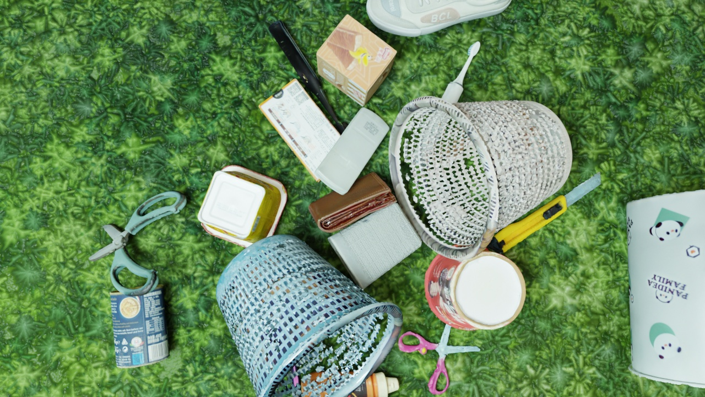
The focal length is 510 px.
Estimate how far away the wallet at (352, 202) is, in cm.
76.7
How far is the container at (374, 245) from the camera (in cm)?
77.0
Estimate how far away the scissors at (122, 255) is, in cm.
75.4
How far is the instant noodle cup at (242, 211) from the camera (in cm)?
74.7
